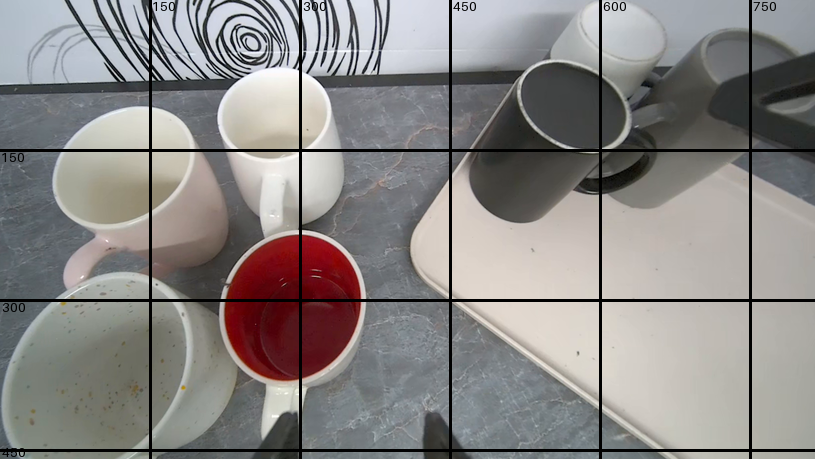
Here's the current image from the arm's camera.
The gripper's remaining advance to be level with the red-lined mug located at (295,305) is 6.0 inches.
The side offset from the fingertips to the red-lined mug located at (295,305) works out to 2.0 inches left.
